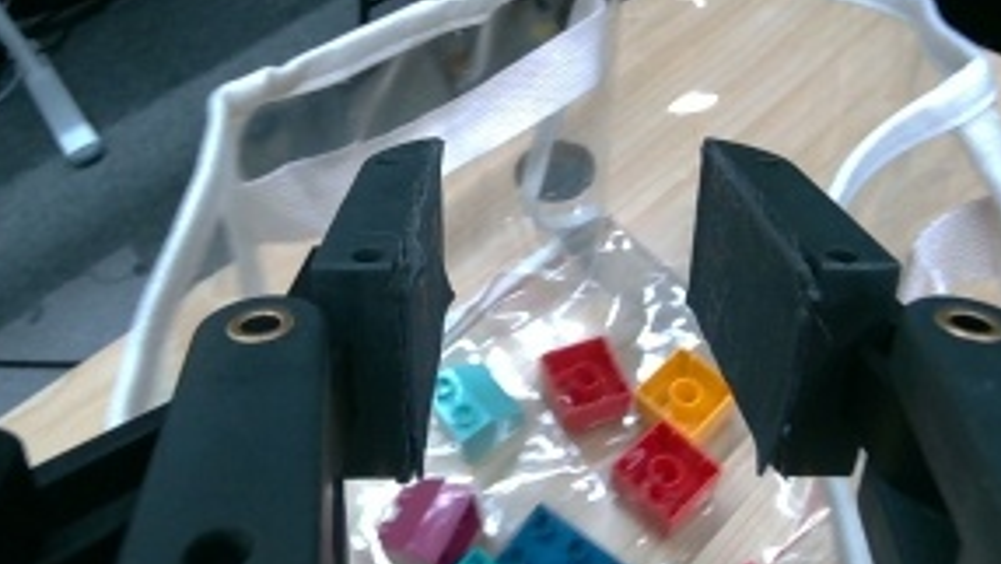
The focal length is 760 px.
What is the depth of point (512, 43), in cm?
27.3
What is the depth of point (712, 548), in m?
0.300
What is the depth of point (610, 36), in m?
0.310
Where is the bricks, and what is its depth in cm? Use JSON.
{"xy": [589, 383], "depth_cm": 33.1}
